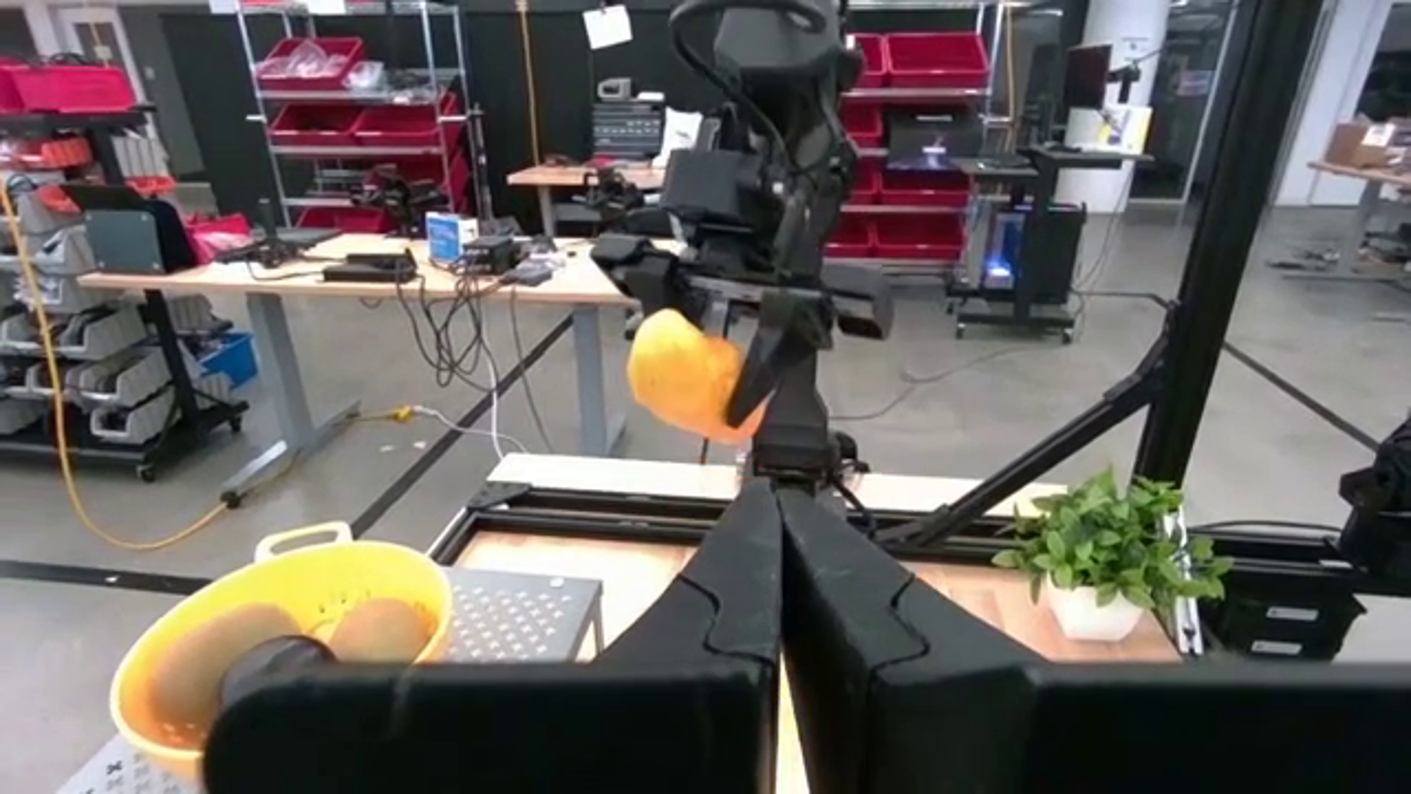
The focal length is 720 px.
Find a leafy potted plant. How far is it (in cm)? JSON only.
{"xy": [1094, 554], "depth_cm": 59.7}
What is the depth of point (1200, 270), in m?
0.61
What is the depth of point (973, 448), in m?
2.82
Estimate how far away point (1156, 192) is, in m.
4.94
